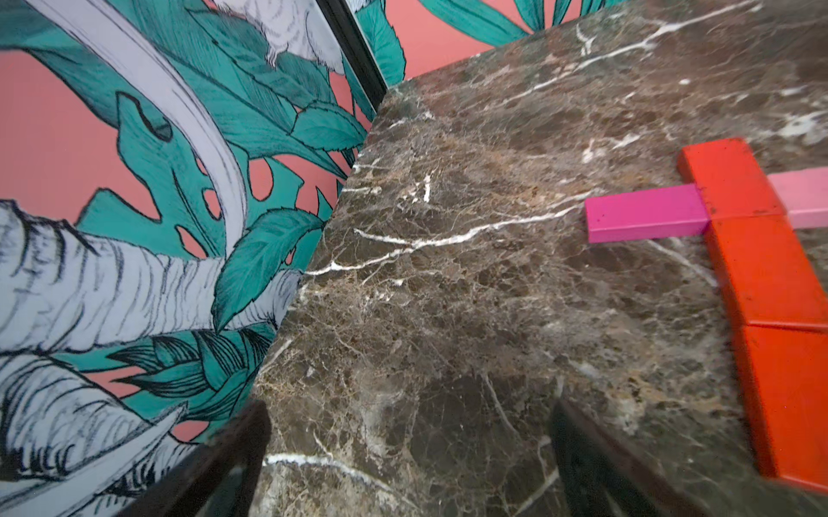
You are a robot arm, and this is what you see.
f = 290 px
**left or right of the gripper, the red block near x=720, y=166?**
Right.

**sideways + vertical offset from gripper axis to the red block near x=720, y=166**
Right: 20.2 cm, up: 5.0 cm.

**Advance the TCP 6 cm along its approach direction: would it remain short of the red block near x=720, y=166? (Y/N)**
Y.

